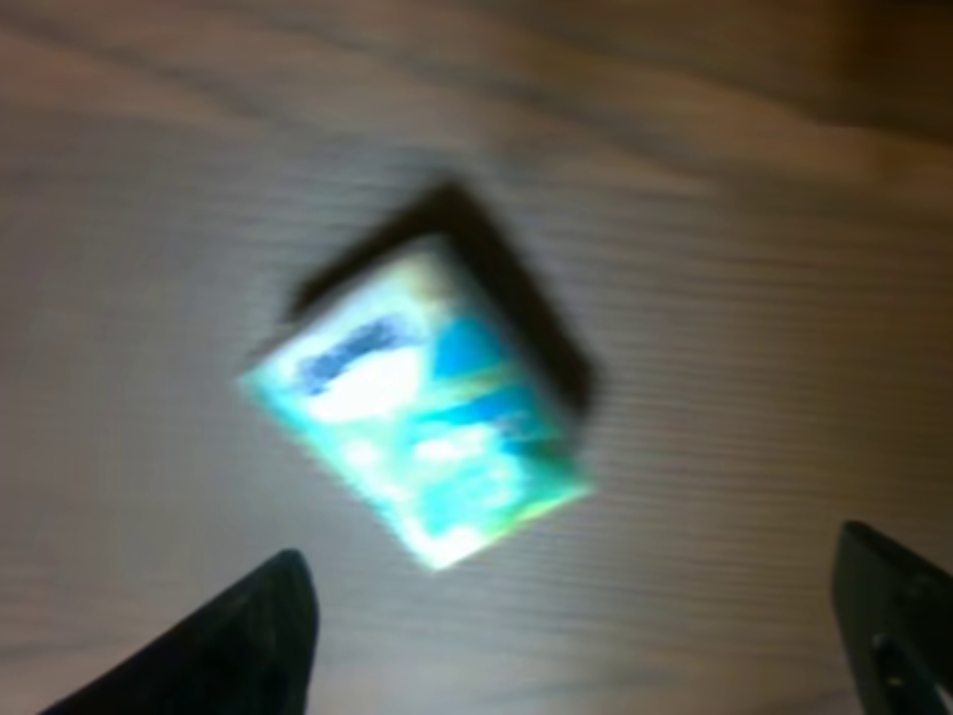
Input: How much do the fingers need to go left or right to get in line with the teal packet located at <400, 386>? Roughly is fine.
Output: 3 centimeters left
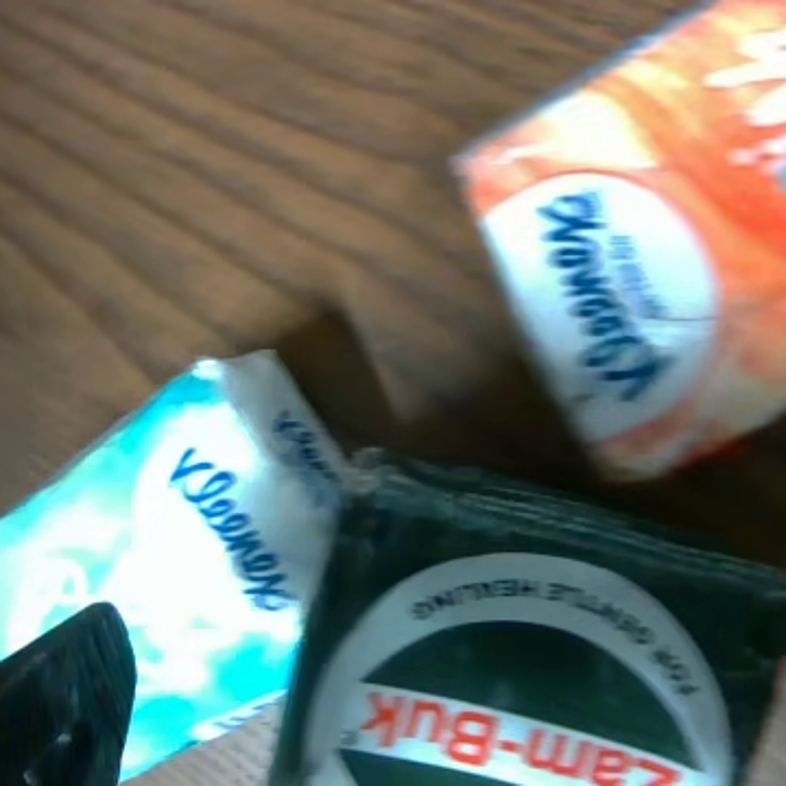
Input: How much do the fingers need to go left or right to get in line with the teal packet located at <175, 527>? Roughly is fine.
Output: 4 centimeters left
